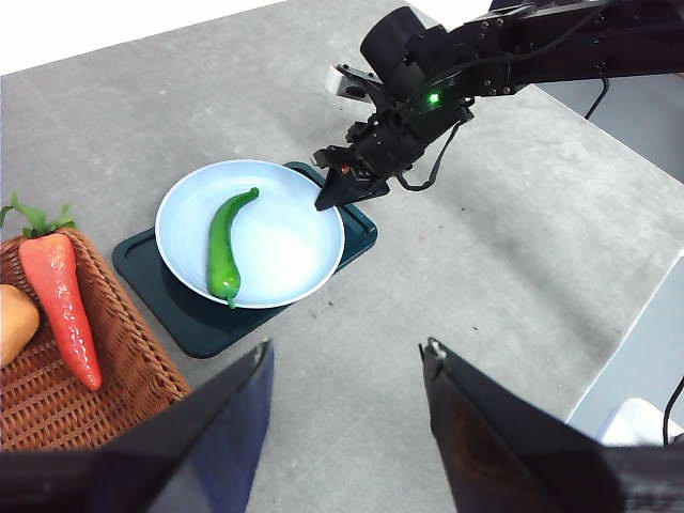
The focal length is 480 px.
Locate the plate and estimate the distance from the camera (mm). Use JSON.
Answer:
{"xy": [289, 258], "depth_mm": 550}

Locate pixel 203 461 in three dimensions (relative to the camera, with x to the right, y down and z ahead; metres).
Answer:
(-0.025, 0.035, 0.084)

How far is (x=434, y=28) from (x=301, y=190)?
25.5 centimetres

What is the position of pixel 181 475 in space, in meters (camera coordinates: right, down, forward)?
(-0.026, 0.034, 0.076)

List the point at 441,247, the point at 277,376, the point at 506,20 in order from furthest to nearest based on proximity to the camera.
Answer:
the point at 441,247
the point at 277,376
the point at 506,20

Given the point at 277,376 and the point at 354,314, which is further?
the point at 354,314

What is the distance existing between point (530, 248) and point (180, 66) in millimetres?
569

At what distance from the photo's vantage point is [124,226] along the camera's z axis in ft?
1.765

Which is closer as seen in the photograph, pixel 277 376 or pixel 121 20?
pixel 277 376

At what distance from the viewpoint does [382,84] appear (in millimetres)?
463

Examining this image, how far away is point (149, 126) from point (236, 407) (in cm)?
62.6

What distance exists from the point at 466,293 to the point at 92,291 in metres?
0.391

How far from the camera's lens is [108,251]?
1.685 feet

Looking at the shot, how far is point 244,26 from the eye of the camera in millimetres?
831

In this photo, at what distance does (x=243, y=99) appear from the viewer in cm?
71.3

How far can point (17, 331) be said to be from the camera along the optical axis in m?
0.399

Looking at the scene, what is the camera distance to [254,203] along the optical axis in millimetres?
590

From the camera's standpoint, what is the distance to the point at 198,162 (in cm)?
61.9
